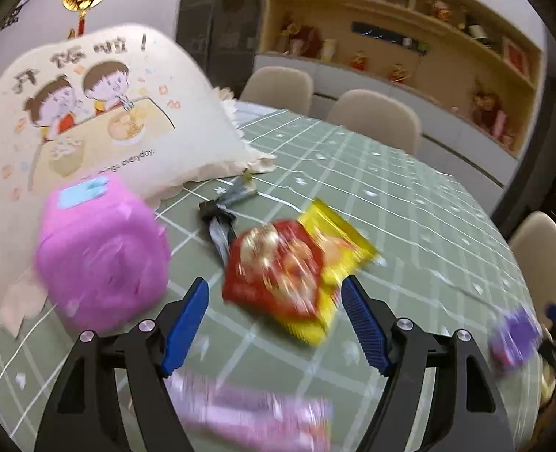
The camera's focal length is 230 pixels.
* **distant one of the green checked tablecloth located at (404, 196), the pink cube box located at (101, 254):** the green checked tablecloth
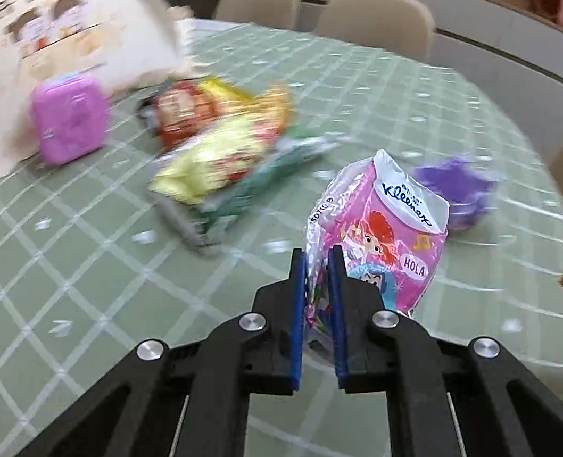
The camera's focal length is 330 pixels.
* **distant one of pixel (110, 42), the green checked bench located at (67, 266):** pixel (110, 42)
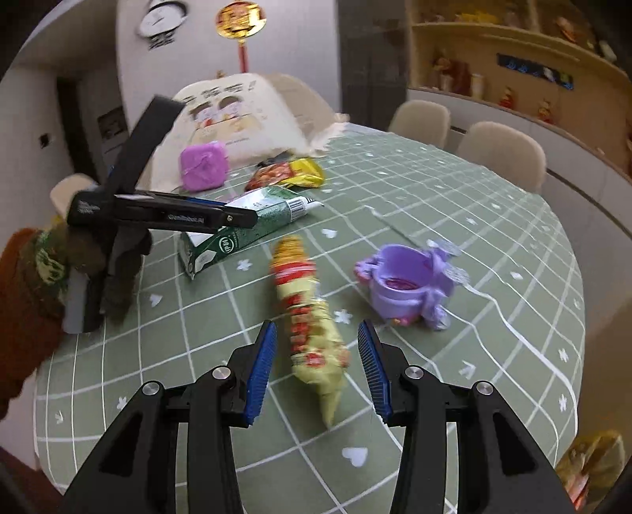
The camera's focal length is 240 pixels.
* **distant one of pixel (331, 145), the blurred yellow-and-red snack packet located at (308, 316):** pixel (331, 145)
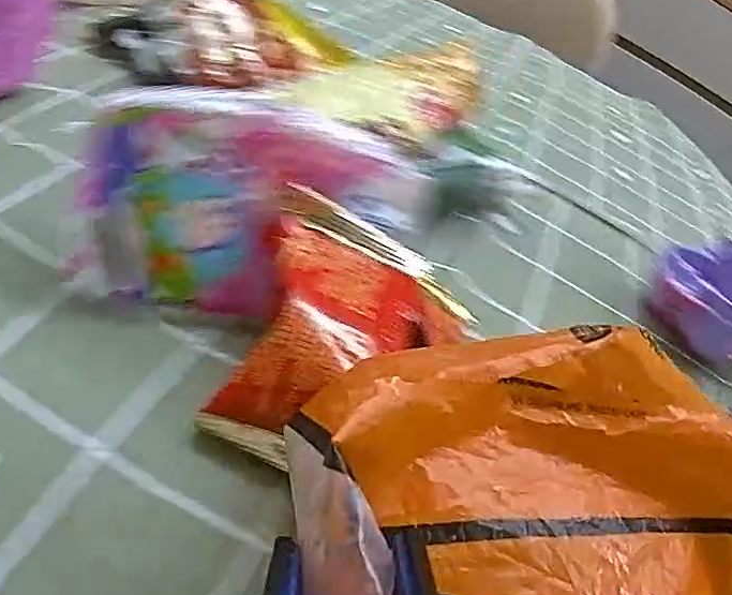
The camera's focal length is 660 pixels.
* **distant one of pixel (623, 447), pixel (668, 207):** pixel (668, 207)
